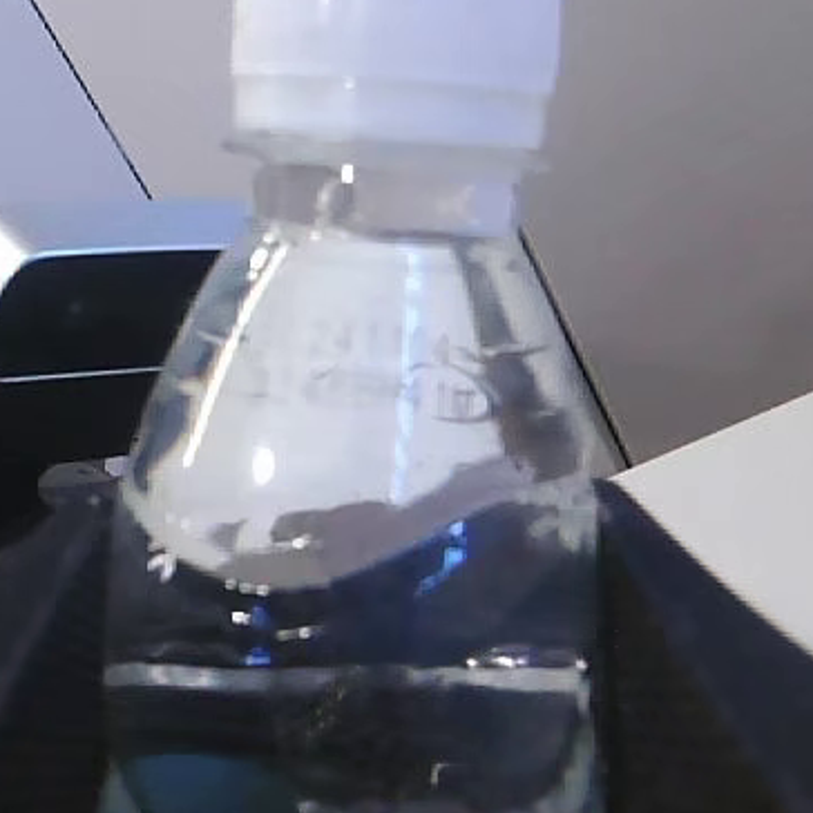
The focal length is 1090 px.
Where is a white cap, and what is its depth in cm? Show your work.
Location: (365, 41)
Edges: (235, 35), (556, 50)
Span in the image = sqrt((556 - 235)^2 + (50 - 35)^2) = 321 px
Real span: about 3.0 cm
Distance from the camera = focal length * real span / span in the image = 1090 * 3.0 / 321 = 10.2 cm
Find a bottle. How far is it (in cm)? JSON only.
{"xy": [349, 644], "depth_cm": 9.3}
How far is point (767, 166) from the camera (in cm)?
125.5
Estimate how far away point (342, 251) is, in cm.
10.2
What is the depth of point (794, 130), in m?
1.244
